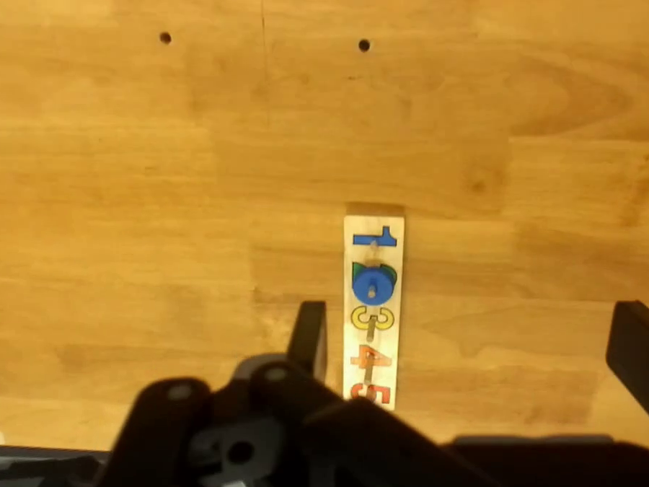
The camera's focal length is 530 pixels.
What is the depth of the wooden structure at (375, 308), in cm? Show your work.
Physical size ≈ 5.5 cm
Endpoints: (344, 308), (400, 308)
Size in the image = 400 - 344 = 56 px
Distance from the camera = focal length * physical size / size in the image = 530 * 5.5 / 56 = 52.1 cm
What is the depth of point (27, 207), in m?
0.496
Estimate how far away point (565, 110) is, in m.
0.429
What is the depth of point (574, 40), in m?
0.407
